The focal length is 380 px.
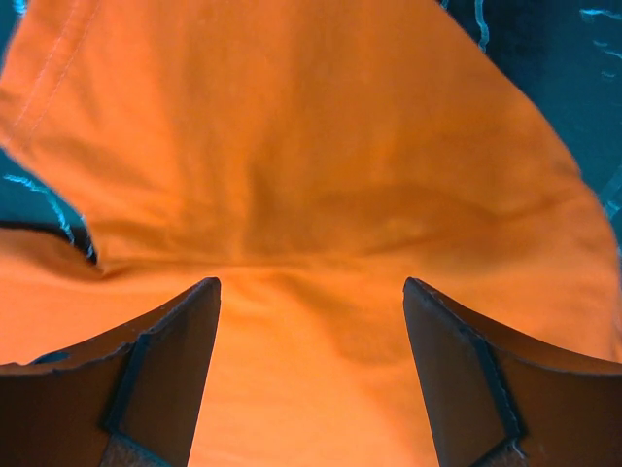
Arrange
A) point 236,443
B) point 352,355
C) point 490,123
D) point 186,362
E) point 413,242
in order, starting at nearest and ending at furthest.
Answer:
point 186,362 → point 490,123 → point 413,242 → point 352,355 → point 236,443

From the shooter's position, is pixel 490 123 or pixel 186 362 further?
pixel 490 123

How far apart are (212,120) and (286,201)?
4.6cm

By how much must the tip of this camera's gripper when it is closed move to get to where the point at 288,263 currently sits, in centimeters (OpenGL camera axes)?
(-1.1, 0.7, -3.1)

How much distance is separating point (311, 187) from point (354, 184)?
18 mm

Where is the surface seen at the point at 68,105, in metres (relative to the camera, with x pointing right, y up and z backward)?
(-0.106, 0.057, -0.163)

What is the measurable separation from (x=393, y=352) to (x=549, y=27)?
153 millimetres

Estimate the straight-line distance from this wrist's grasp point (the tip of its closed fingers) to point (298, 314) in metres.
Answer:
0.05

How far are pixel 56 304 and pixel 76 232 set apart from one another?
0.05 meters

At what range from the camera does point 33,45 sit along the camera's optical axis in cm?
15.4

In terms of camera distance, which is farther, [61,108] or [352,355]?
[352,355]

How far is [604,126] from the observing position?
14.0 cm

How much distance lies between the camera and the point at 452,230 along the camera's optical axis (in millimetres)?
165

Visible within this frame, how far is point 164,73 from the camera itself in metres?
0.15

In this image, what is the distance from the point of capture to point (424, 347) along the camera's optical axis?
0.401ft

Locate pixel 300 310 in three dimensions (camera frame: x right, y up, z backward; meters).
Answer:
(-0.007, -0.037, -0.192)

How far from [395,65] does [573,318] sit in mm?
140

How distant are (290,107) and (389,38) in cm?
4.4

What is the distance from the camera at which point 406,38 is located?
0.14 meters

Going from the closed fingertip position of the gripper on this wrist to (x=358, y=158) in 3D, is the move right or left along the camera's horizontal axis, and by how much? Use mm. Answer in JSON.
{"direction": "right", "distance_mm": 20}

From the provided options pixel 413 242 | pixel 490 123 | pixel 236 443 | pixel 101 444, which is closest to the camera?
pixel 101 444

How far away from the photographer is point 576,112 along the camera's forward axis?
140 millimetres

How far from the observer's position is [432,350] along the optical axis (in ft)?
0.37

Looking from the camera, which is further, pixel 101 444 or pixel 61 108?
pixel 61 108

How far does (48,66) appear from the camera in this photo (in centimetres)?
15.7

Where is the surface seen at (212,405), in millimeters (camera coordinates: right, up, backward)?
(-62, -101, -229)

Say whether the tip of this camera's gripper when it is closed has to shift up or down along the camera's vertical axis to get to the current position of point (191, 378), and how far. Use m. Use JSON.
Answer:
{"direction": "down", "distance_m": 0.024}
